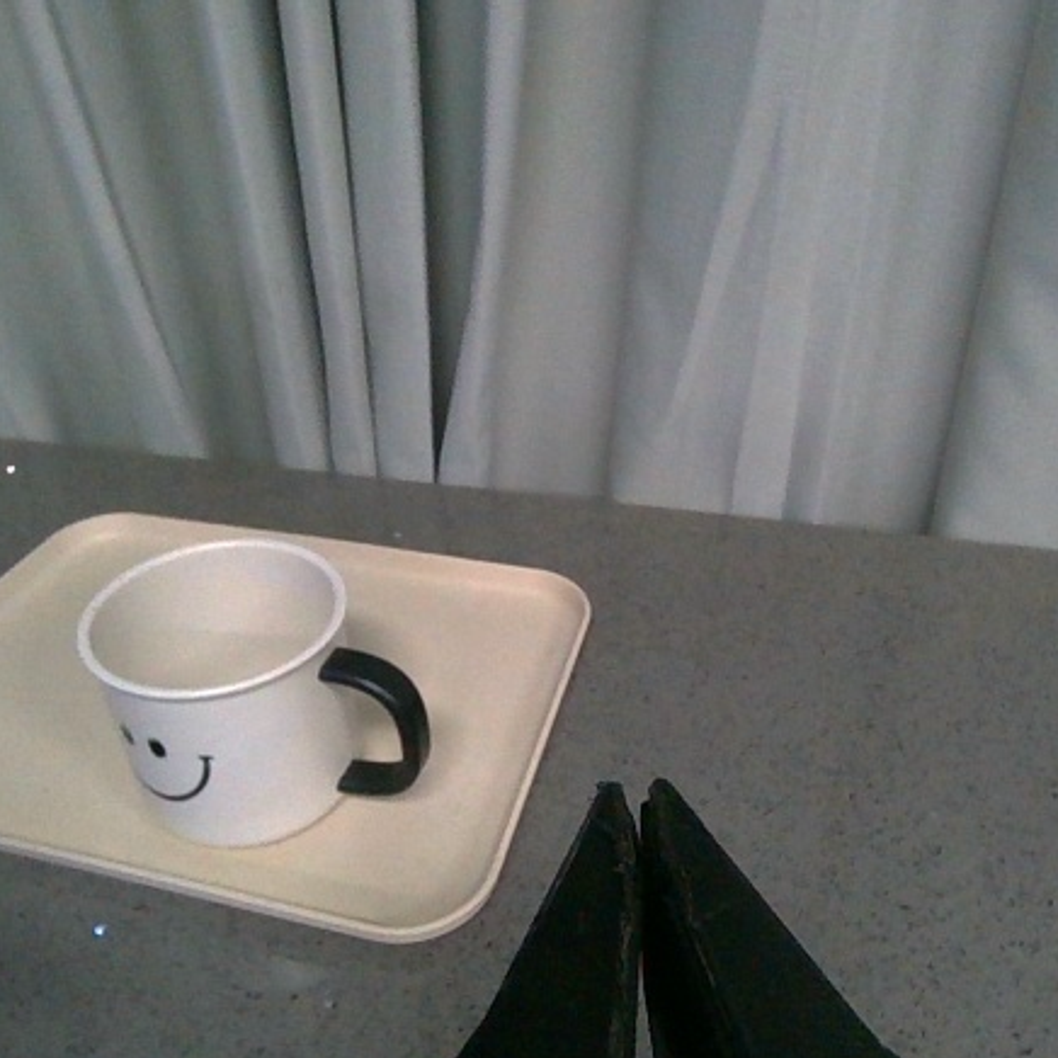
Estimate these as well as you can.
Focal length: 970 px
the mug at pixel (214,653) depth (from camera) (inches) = 15.5
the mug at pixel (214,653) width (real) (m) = 0.082
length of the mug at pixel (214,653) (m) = 0.117
